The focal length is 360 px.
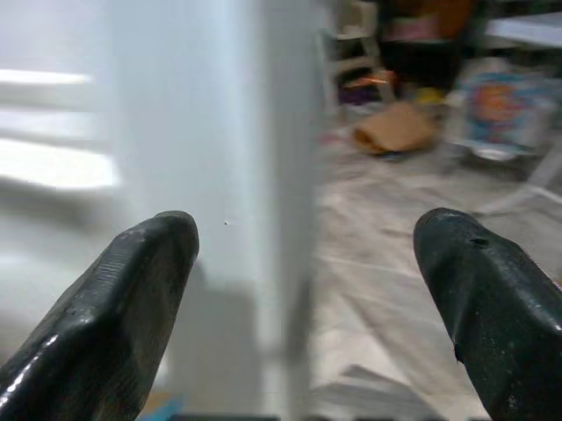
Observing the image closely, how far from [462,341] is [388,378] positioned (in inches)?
36.16

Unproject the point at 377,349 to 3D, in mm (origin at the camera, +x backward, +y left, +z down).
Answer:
(-922, -246, 366)

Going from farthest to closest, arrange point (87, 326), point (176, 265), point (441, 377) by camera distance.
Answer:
point (441, 377), point (176, 265), point (87, 326)

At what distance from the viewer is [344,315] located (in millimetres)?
988

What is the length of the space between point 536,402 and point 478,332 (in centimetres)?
1.5

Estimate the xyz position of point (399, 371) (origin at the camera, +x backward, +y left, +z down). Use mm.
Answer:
(-886, -294, 408)

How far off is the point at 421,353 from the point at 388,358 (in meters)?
0.085

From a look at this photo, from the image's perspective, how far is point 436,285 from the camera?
0.089 meters

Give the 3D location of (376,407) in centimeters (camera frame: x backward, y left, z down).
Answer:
(-84.1, -22.3, 47.2)

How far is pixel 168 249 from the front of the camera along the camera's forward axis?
0.079 meters

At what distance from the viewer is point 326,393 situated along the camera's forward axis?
2.835 feet

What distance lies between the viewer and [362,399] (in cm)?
85.2

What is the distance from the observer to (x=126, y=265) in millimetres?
66

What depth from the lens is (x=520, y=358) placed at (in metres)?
0.061

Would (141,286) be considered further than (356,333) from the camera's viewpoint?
No

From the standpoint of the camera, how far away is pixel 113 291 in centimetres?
6.1

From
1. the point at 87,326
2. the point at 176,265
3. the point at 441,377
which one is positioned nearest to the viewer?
the point at 87,326

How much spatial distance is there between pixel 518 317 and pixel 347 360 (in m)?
0.933

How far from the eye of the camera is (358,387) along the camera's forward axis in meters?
0.869

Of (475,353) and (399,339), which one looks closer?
(475,353)
